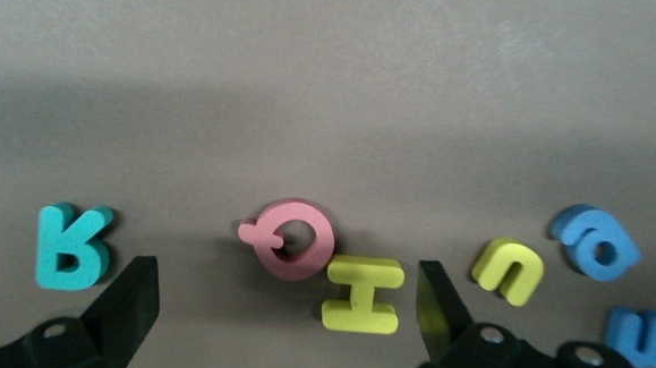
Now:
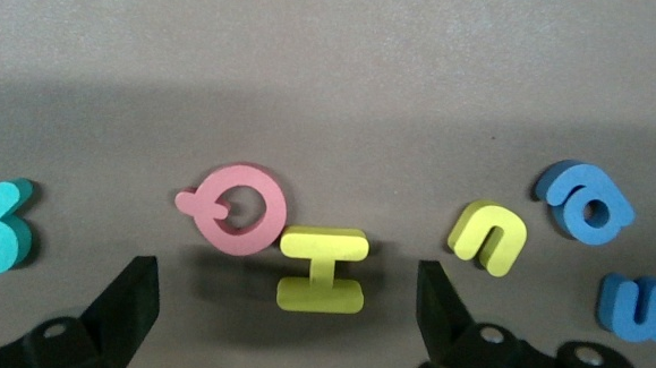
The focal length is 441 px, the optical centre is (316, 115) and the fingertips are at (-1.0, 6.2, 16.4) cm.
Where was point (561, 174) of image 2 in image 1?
[575, 218]
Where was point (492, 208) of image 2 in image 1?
[513, 245]
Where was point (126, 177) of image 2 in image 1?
[193, 207]
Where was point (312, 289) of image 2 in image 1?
[353, 311]
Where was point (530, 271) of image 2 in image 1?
[546, 302]
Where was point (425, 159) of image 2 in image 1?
[454, 199]
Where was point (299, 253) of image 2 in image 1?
[343, 279]
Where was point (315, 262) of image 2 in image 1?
[356, 287]
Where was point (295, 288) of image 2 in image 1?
[337, 310]
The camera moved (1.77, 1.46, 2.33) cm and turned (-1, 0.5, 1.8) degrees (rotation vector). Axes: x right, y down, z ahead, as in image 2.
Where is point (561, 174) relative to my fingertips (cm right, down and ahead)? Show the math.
Match in image 1: (575, 218)
Lens distortion: small
Corrected for the turn = (575, 218) rotated by (1, -0.5, -1.8) degrees = (572, 201)
Parallax in y = 201 - 174 = 27 px
Pixels from centre = 201 - 115 = 86 px
Depth = (focal length * move down - pixels from centre * move ahead) / parallax = (441 * 1.46 - 86 * 2.33) / 27 = (643.86 - 200.38) / 27 = 443.48 / 27 = 16.4 cm
Right of the camera = (x - centre x) * depth / focal length = (561 - 316) * 16.4 / 441 = 9.1 cm
Down from the camera = (y - centre y) * depth / focal length = (174 - 115) * 16.4 / 441 = 2.2 cm
Offset = (right, down, depth) - fingertips = (9.1, 2.2, 16.4) - (-1.0, 6.2, 16.4) = (10.1, -4.0, 0.0) cm
Would closing now pinch that exact spot? no
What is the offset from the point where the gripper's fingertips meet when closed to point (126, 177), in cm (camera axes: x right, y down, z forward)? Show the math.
Match in image 1: (193, 207)
Lens distortion: small
Corrected for the turn = (193, 207) rotated by (1, -0.5, -1.8) degrees = (192, 203)
Parallax in x = 192 - 126 = 66 px
Pixels from centre = 192 - 316 = -124 px
Depth = (focal length * move right - pixels from centre * move ahead) / parallax = (441 * 1.77 - (-124) * 2.33) / 66 = (780.57 - (-288.92)) / 66 = 1069.49 / 66 = 16.2 cm
Right of the camera = (x - centre x) * depth / focal length = (126 - 316) * 16.2 / 441 = -7.0 cm
Down from the camera = (y - centre y) * depth / focal length = (177 - 115) * 16.2 / 441 = 2.3 cm
Offset = (right, down, depth) - fingertips = (-7.0, 2.3, 16.2) - (-1.0, 6.2, 16.4) = (-6.0, -3.9, -0.2) cm
Would closing now pinch that exact spot? no
